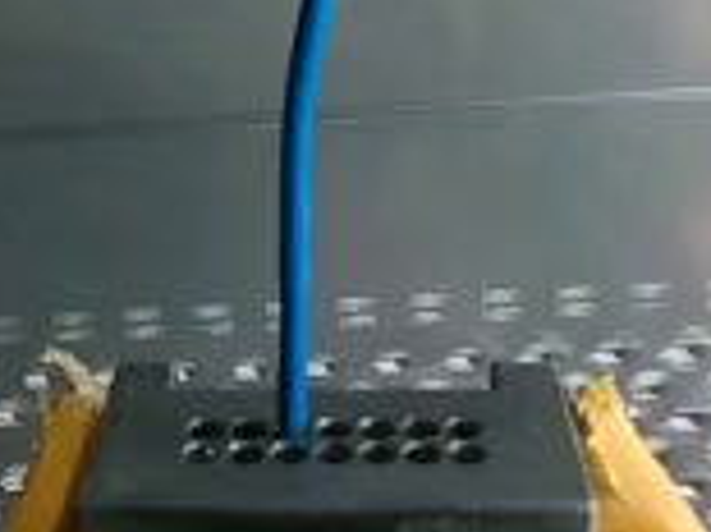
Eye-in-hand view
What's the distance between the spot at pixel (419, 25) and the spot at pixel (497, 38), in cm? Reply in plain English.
The direct distance between the spot at pixel (419, 25) and the spot at pixel (497, 38) works out to 2.1 cm.
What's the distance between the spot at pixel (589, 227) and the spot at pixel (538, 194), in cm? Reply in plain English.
The direct distance between the spot at pixel (589, 227) and the spot at pixel (538, 194) works out to 1.6 cm.
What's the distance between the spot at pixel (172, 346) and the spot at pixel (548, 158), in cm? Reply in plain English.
The direct distance between the spot at pixel (172, 346) and the spot at pixel (548, 158) works out to 11.6 cm.
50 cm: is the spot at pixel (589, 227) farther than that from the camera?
nope
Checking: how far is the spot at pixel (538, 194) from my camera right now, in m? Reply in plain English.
Looking through the camera, the spot at pixel (538, 194) is about 0.371 m away.
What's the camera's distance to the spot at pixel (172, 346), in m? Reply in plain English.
The depth of the spot at pixel (172, 346) is 0.385 m.
